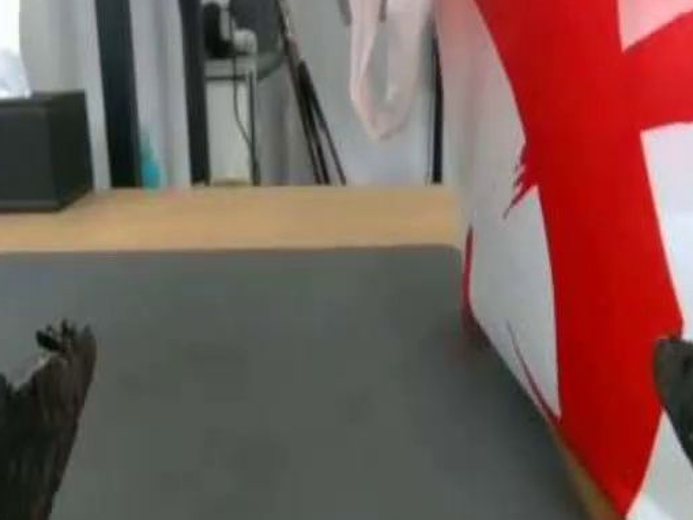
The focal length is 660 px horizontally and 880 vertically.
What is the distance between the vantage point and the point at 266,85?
2.669 metres

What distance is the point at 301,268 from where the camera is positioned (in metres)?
0.582

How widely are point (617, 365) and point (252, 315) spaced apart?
308 millimetres

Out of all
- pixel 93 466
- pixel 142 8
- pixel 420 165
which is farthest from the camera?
pixel 420 165

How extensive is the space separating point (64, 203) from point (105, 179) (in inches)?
11.69

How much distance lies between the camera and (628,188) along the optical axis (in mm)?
226

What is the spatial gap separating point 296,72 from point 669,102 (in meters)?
2.694

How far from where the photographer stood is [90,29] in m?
1.126

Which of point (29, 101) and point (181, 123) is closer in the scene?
point (29, 101)

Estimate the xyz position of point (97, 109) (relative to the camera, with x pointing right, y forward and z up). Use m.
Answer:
(-0.428, 1.139, 0.192)

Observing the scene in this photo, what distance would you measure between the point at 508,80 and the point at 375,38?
5.9 centimetres

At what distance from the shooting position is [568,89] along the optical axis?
0.790ft

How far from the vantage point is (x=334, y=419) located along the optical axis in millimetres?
369

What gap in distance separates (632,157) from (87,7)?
1077 millimetres

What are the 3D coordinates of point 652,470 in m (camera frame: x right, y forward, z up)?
(0.109, 0.236, -0.057)

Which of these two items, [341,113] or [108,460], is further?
[341,113]

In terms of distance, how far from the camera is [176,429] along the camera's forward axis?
0.362m

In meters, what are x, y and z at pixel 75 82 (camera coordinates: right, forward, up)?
(-0.440, 1.079, 0.215)

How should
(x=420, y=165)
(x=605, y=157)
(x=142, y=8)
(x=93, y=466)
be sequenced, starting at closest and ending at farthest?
(x=605, y=157)
(x=93, y=466)
(x=142, y=8)
(x=420, y=165)

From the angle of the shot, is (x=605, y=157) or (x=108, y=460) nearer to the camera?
(x=605, y=157)

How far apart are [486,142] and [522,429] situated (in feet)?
0.405

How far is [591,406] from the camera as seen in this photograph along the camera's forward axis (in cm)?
26.0

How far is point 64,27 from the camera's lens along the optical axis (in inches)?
40.93
